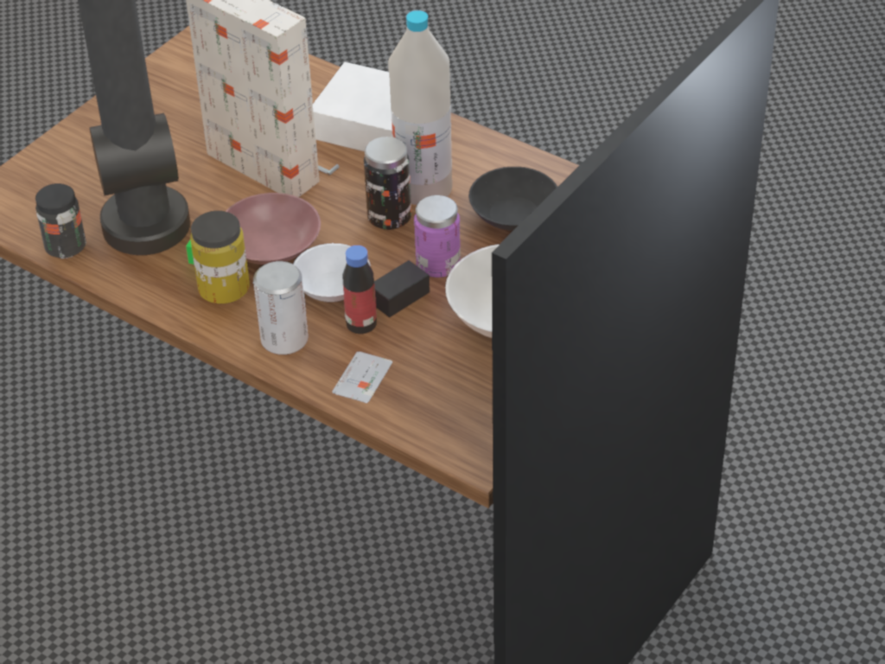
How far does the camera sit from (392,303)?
8.800ft

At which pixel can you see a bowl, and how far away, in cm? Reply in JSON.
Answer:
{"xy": [276, 226], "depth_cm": 283.7}

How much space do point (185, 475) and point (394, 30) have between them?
1.436 m

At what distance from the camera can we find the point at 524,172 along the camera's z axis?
2872 millimetres

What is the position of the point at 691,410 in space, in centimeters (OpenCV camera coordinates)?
(38.2, 12.0, 291.5)

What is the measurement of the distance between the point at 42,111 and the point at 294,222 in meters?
1.644

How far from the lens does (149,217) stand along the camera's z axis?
2787mm

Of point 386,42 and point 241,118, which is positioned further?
point 386,42

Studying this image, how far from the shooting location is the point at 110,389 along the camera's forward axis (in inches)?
144.07

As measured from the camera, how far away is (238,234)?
2.660 metres

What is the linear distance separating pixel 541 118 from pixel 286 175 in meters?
1.474

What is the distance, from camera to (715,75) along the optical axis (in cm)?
244.6

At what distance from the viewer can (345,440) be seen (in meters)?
3.550

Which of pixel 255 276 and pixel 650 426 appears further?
pixel 650 426

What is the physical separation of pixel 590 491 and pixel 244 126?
0.757 metres

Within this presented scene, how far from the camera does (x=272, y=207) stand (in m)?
2.846

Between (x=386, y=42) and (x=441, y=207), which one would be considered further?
(x=386, y=42)

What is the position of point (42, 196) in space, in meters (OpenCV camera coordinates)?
(-0.577, -0.195, 2.749)

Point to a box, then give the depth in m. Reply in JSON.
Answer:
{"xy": [256, 91], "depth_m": 2.784}
